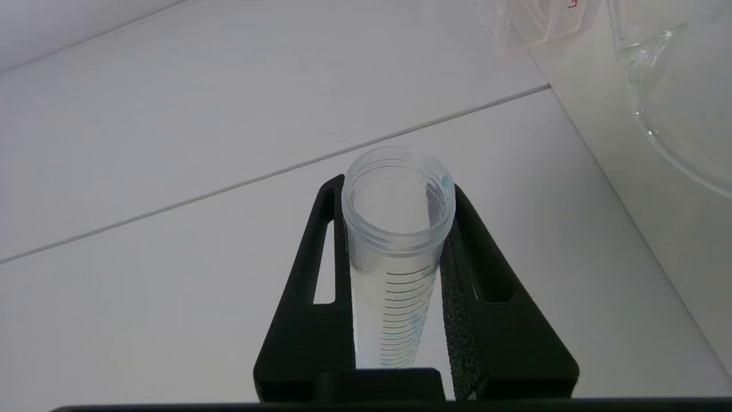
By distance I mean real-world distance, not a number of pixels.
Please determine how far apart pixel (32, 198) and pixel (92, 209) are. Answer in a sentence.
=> The direct distance between pixel (32, 198) and pixel (92, 209) works out to 11.6 cm.
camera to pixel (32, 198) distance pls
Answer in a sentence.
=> Measured from the camera, pixel (32, 198) is 52.7 cm away.
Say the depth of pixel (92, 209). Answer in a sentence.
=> In camera coordinates, pixel (92, 209) has a depth of 49.5 cm.
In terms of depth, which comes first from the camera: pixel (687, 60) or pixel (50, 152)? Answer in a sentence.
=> Weighing pixel (687, 60) against pixel (50, 152) for camera distance, the nearer is pixel (687, 60).
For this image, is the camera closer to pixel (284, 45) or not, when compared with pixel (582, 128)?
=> Nope.
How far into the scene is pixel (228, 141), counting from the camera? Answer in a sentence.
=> Relative to the camera, pixel (228, 141) sits at a depth of 49.0 cm.
